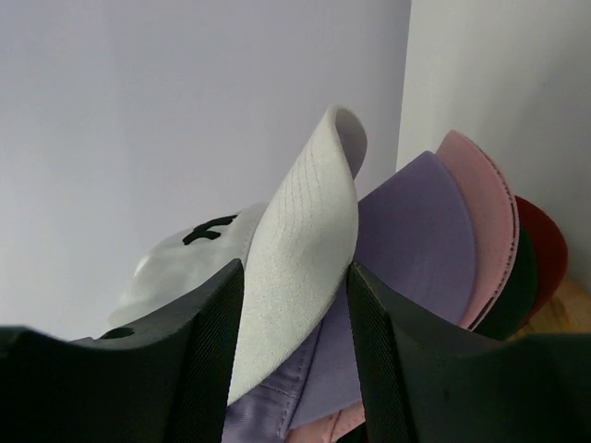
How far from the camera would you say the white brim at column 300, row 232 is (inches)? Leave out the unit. 6.6
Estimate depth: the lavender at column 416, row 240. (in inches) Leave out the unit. 7.3
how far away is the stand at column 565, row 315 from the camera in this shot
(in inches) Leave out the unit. 8.2
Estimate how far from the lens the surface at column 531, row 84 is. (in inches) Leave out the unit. 10.7
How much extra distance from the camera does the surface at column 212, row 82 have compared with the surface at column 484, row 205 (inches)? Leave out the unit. 16.3
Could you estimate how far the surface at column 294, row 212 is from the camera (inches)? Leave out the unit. 6.8
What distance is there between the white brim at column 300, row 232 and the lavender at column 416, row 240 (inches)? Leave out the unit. 2.4
